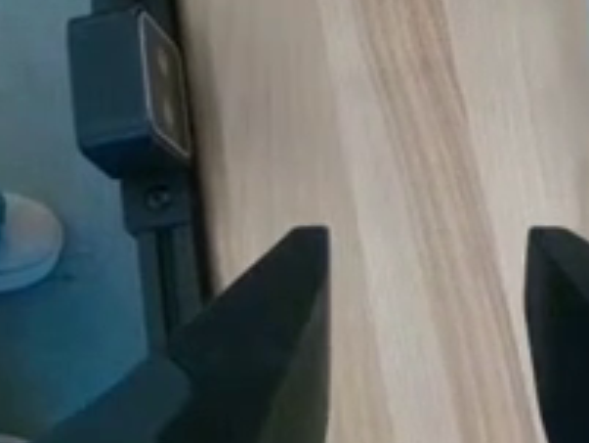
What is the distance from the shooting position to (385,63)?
353 mm

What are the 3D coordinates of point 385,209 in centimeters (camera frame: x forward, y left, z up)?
(34.4, -3.3, 0.5)

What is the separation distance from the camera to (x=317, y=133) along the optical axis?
0.352 metres

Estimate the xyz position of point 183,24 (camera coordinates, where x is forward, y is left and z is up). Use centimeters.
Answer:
(36.6, 4.3, 7.6)

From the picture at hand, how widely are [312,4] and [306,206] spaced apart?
0.079 m

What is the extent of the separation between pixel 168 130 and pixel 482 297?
122mm

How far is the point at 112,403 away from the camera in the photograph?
0.220 feet

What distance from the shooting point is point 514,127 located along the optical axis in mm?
343

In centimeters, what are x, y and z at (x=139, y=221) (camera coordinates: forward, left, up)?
(34.7, 5.5, 0.1)

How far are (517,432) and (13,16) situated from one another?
1.142 m

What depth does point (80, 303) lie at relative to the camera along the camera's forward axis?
1206mm

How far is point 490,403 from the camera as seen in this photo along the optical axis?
0.328m

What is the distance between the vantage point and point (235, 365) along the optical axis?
72mm

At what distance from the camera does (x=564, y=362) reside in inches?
3.84

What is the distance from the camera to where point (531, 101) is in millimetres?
344
